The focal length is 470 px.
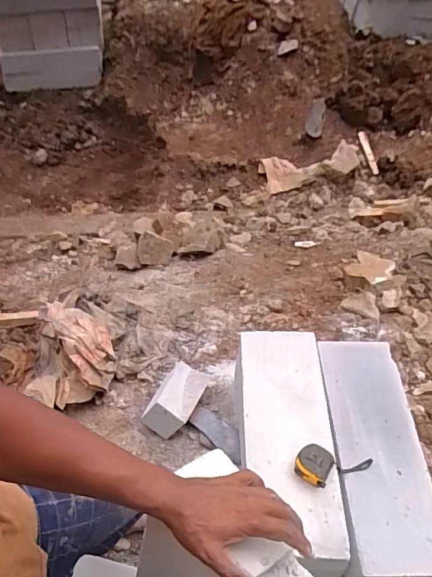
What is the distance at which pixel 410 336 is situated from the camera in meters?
1.76

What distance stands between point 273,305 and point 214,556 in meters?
1.53

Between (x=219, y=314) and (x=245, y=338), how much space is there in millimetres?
513

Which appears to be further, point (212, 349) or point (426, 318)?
point (426, 318)

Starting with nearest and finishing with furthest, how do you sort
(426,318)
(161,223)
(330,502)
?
(330,502) → (426,318) → (161,223)

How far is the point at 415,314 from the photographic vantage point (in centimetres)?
190.5

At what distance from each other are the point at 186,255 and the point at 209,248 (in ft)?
0.37

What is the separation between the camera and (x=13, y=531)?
0.51 metres

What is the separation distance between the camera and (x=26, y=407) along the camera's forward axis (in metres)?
0.39

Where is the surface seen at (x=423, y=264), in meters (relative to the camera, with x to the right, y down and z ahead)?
(0.873, -0.071, 2.147)

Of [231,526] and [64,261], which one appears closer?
[231,526]

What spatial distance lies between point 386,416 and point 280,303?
2.677 ft

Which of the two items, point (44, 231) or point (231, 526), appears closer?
point (231, 526)

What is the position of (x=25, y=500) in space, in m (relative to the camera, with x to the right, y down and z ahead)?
(-0.249, 0.274, 0.543)

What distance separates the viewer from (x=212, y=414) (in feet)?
4.54

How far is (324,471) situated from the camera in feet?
3.17

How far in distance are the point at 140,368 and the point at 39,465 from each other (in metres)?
1.26

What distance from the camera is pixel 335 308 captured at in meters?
1.88

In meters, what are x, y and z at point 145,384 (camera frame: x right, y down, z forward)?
(-0.248, 0.337, 1.575)

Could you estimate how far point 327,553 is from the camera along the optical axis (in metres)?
0.87

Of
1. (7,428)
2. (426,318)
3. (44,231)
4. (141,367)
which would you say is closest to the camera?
(7,428)

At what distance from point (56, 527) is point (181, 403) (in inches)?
29.13

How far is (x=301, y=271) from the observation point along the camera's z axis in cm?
219.4
